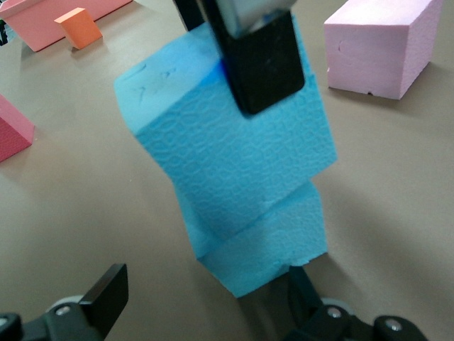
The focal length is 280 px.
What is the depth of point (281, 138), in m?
0.097
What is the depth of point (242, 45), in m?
0.072
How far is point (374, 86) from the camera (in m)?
0.228
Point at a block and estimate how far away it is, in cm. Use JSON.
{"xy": [379, 42], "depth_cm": 20.3}
